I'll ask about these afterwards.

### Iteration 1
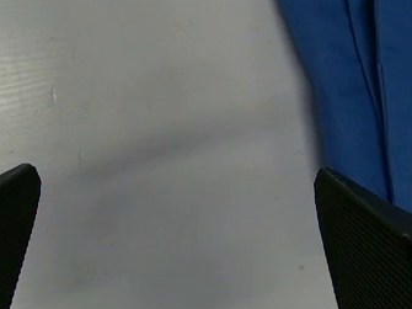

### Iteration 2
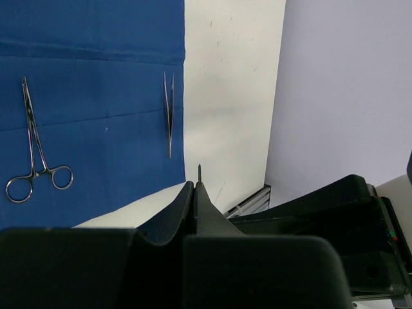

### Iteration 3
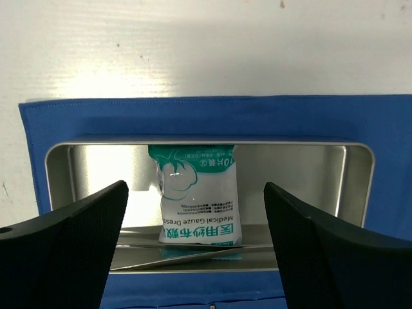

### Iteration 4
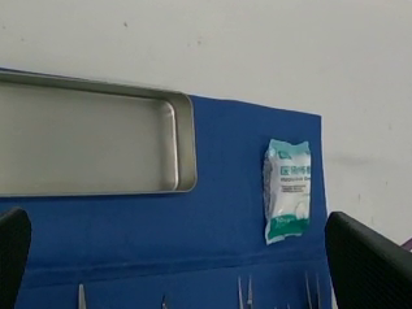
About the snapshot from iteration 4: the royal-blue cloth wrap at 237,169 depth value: 50.8 cm
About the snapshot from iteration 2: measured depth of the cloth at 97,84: 29.4 cm
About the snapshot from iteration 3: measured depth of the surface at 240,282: 20.3 cm
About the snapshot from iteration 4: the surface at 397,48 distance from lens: 72.1 cm
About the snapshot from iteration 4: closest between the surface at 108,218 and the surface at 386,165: the surface at 108,218
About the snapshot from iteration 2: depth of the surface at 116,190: 34.8 cm
